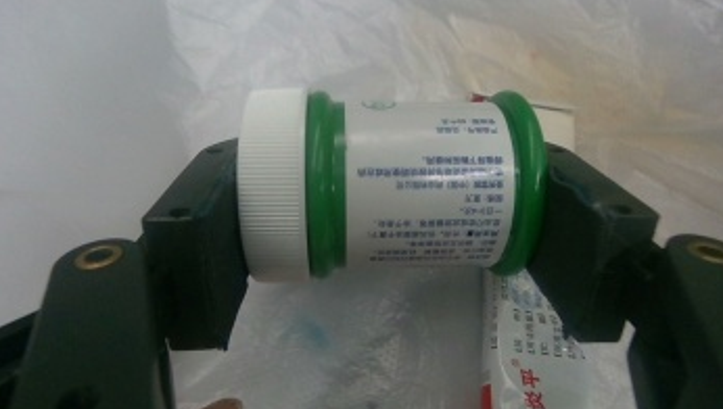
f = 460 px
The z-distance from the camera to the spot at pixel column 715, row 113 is 16 cm.
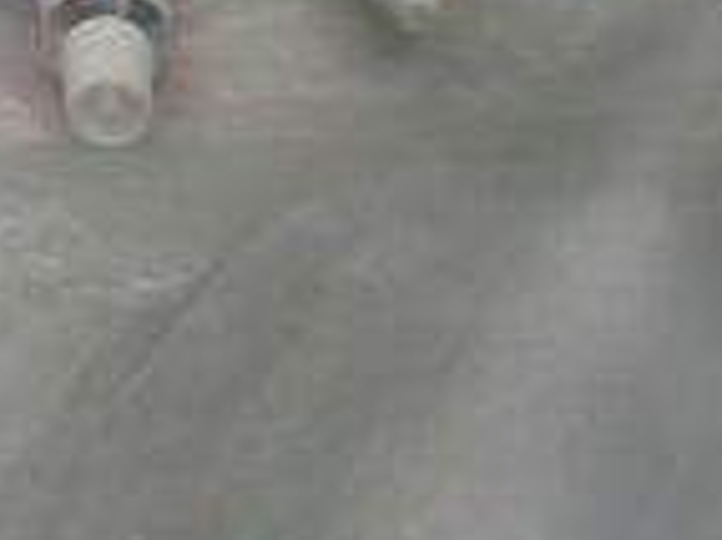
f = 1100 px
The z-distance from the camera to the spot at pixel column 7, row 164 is 18 cm.
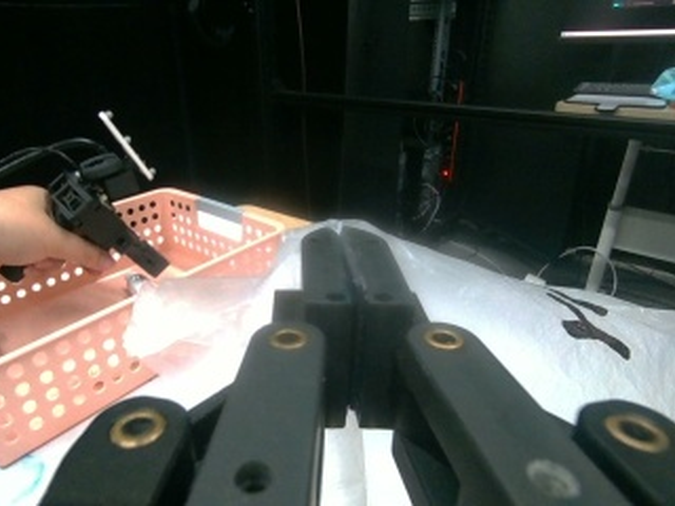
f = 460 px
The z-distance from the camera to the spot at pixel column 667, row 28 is 130 cm.
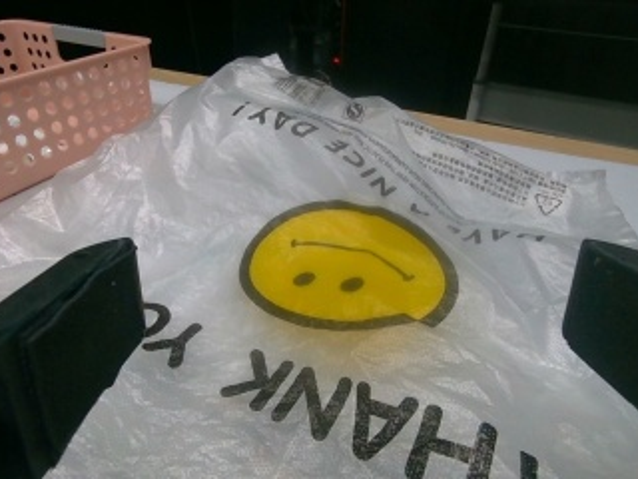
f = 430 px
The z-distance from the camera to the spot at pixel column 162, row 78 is 63 cm.
